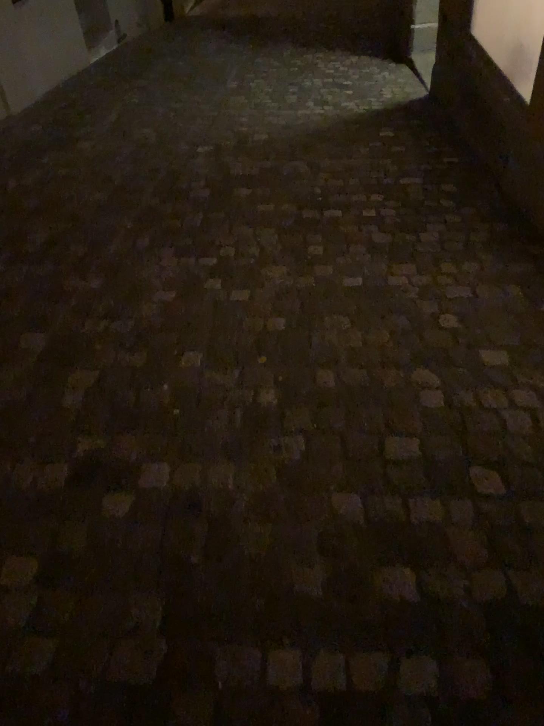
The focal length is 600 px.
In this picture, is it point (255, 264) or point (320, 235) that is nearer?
point (255, 264)

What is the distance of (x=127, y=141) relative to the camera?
400 centimetres

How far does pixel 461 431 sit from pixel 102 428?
3.42 ft

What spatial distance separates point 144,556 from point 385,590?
561mm

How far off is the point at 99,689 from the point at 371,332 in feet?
4.48

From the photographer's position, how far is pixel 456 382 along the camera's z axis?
1.86m

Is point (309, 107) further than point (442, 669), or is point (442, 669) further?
point (309, 107)

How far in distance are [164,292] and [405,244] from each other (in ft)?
3.48

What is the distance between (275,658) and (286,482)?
0.47 meters

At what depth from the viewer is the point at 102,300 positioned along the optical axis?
2.39m

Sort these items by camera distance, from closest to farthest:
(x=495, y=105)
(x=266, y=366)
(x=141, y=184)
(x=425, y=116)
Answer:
(x=266, y=366), (x=495, y=105), (x=141, y=184), (x=425, y=116)

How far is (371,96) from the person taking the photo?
476 centimetres

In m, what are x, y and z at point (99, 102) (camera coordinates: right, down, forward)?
(-1.40, -2.07, 4.94)

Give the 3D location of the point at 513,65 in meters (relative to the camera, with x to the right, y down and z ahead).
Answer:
(1.16, -1.39, 2.90)

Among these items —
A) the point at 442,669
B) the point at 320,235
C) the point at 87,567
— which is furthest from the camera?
the point at 320,235

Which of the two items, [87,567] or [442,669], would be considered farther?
[87,567]

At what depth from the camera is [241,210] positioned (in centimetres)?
304

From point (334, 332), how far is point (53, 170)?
233cm

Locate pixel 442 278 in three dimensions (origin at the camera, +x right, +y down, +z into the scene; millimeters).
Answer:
(674, -304, 2375)

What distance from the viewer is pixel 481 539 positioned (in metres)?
1.40

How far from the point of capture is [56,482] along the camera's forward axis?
64.6 inches

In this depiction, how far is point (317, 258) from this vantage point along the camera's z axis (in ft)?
8.44

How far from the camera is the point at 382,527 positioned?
57.4 inches
